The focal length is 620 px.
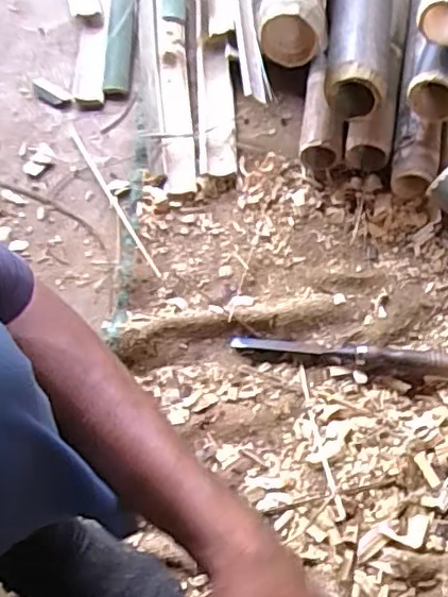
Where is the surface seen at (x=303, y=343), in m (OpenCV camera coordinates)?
(0.089, 0.051, 0.678)

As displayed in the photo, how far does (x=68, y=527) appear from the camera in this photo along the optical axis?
0.530m

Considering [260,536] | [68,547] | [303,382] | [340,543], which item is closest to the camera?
[260,536]

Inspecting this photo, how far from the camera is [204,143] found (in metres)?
0.778

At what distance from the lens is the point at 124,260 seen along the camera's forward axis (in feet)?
2.412

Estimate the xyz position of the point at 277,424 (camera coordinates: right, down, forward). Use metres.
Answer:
(0.058, 0.134, 0.646)

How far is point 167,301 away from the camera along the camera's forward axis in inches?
28.12

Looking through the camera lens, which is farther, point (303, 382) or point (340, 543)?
point (303, 382)

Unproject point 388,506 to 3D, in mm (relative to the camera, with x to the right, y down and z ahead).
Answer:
(165, 209, 596)

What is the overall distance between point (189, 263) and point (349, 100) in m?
0.258

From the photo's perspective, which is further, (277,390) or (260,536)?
(277,390)

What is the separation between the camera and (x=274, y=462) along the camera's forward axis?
629 mm

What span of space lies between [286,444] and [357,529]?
110mm

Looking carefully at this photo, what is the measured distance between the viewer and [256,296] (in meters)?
0.709

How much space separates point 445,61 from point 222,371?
0.424m

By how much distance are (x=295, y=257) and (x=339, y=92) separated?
0.617 feet

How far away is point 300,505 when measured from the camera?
606mm

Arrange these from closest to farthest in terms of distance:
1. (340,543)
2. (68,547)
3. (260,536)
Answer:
(260,536) < (68,547) < (340,543)

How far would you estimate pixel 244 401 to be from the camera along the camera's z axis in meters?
0.659

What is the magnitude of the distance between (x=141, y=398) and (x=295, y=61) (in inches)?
18.37

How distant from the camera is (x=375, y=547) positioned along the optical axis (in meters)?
0.579

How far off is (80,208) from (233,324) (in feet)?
0.783

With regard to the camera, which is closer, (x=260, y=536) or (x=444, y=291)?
(x=260, y=536)
